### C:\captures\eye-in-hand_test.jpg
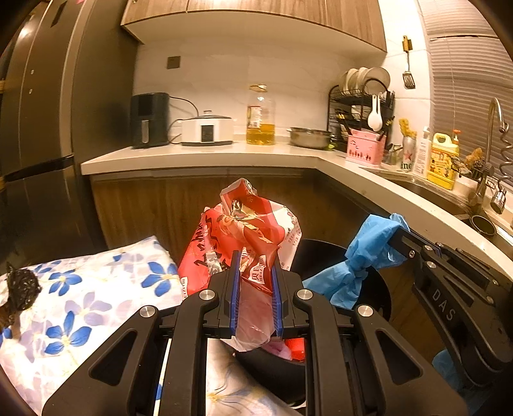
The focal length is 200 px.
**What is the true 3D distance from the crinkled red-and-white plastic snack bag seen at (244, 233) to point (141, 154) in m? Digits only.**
0.747

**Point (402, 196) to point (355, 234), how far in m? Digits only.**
0.234

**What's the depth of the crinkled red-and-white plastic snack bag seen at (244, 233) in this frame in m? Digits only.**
0.136

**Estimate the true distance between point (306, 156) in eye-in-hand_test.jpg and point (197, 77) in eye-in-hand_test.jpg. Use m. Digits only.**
0.867

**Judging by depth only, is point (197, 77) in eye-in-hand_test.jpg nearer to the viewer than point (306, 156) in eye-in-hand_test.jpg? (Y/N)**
N

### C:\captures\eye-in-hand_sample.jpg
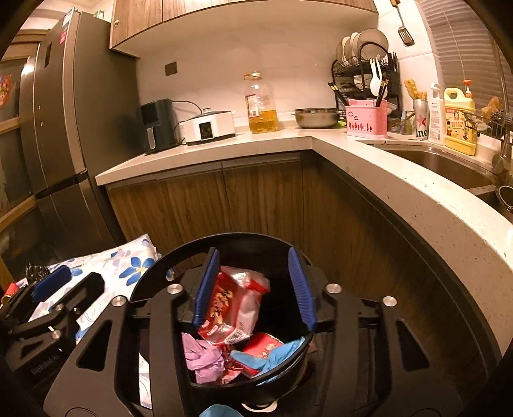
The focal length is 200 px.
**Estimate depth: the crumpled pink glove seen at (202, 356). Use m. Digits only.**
0.210

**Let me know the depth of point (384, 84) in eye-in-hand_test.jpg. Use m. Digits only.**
0.777

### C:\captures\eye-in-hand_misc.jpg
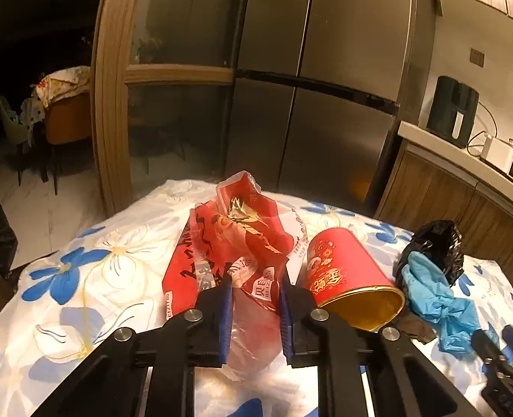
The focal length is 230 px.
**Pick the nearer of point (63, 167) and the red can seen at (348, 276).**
red can seen at (348, 276)

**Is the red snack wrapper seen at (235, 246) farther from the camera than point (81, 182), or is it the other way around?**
point (81, 182)

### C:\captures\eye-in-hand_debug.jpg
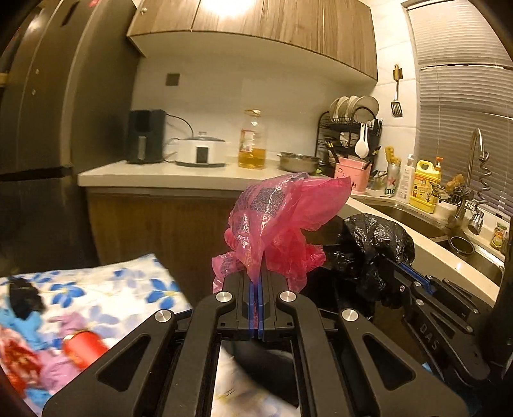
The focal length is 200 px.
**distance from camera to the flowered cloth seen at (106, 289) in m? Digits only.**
0.304

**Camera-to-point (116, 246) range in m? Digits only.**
0.721

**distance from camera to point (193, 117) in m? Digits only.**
1.110

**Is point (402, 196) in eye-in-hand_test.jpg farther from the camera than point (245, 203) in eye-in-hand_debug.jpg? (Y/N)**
Y

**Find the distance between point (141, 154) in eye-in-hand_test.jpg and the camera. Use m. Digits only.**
0.679

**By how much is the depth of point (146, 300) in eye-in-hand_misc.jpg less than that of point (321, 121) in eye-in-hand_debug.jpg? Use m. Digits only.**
1.113

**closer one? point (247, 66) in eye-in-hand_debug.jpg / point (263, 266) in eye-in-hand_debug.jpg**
point (263, 266) in eye-in-hand_debug.jpg

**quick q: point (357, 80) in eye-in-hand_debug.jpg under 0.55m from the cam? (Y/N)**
N

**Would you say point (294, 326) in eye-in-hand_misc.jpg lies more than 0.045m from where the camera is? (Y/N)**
Y

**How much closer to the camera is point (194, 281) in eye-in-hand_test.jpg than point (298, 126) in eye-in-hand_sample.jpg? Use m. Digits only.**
1.018

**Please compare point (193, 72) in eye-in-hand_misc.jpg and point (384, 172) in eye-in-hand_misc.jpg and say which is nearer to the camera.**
point (384, 172) in eye-in-hand_misc.jpg

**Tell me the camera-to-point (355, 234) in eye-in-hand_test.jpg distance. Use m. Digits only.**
0.531

